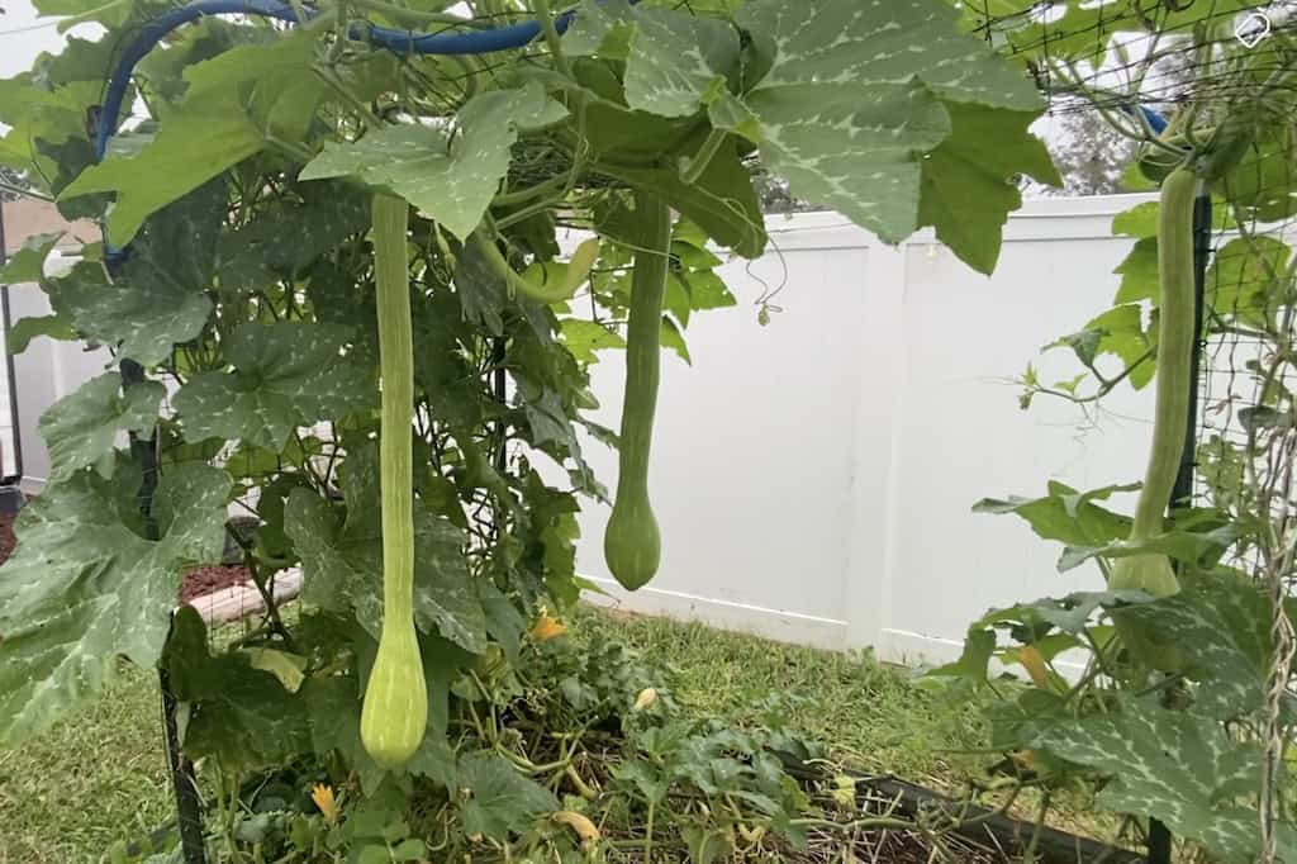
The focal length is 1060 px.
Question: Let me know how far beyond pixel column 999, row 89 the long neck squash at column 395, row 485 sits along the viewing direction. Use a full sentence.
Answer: The range offset of the long neck squash at column 395, row 485 beyond pixel column 999, row 89 is 0.22 metres.

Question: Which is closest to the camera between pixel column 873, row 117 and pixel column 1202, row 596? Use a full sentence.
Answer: In the depth comparison of pixel column 873, row 117 and pixel column 1202, row 596, the closer one is pixel column 873, row 117.

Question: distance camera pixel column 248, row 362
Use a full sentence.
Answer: Looking through the camera, pixel column 248, row 362 is about 1.59 metres away.

